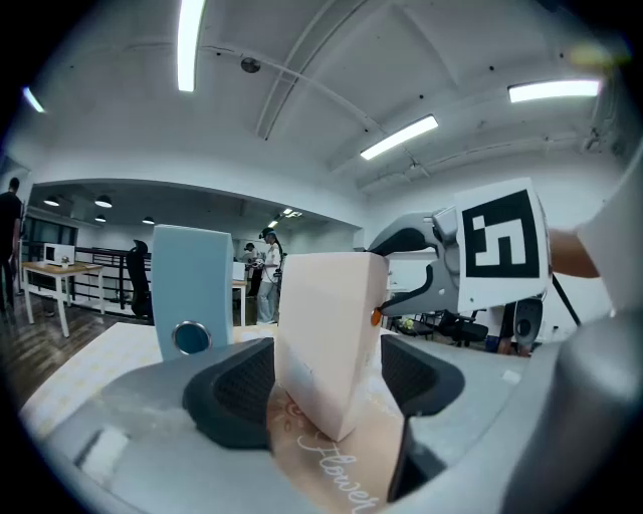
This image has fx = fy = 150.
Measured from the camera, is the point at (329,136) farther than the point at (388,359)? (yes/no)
yes

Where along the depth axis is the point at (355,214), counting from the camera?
approx. 11.4ft

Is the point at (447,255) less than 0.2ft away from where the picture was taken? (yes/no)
no

